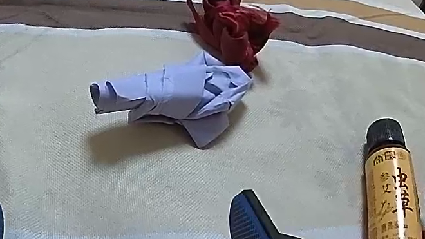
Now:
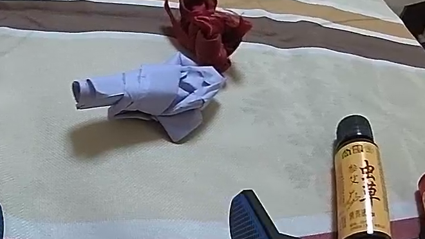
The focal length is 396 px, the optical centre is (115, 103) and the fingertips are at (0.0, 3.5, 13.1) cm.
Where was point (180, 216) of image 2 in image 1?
[205, 229]
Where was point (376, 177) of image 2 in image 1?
[408, 185]
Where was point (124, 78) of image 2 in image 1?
[146, 80]
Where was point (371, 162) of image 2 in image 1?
[403, 169]
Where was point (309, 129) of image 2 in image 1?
[338, 133]
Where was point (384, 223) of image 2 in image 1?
[416, 235]
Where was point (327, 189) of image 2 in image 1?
[357, 198]
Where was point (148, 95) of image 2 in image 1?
[172, 98]
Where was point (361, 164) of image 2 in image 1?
[393, 172]
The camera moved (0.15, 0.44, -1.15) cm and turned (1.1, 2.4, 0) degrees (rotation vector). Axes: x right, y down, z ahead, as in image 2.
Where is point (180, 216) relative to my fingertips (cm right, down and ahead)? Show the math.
Match in image 1: (205, 229)
Lens distortion: too large to triangulate
Estimated depth ≈ 14.8 cm
Right of the camera ≈ 2.5 cm
Down from the camera ≈ 4.4 cm
From the fingertips = (right, down, depth) − fingertips = (2.5, 4.4, 14.8) − (0.0, 3.5, 13.1) = (2.5, 0.9, 1.7) cm
Between the fingers? maybe
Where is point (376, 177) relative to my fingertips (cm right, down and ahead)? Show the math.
Match in image 1: (408, 185)
Lens distortion: too large to triangulate
Estimated depth ≈ 14.3 cm
Right of the camera ≈ 11.4 cm
Down from the camera ≈ 3.2 cm
From the fingertips = (right, down, depth) − fingertips = (11.4, 3.2, 14.3) − (0.0, 3.5, 13.1) = (11.4, -0.3, 1.2) cm
Between the fingers? no
